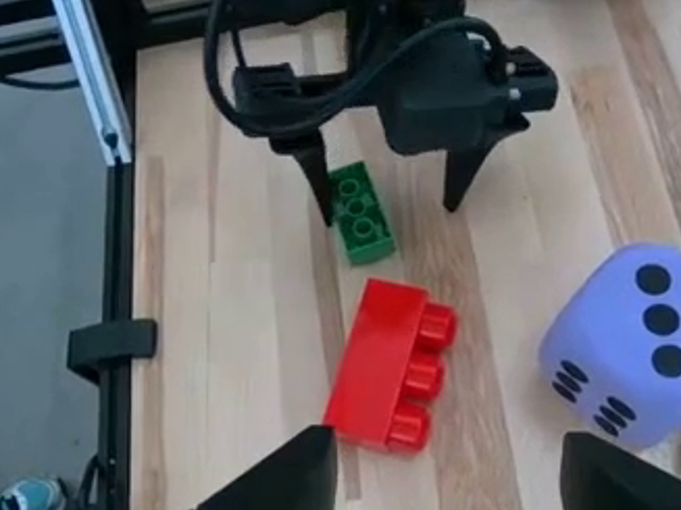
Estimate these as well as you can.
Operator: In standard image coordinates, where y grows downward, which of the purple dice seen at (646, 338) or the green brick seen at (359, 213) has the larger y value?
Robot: The purple dice
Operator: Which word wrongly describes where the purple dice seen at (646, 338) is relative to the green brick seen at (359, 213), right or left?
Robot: Left
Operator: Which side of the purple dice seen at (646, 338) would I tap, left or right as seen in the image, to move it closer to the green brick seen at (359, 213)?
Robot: Right
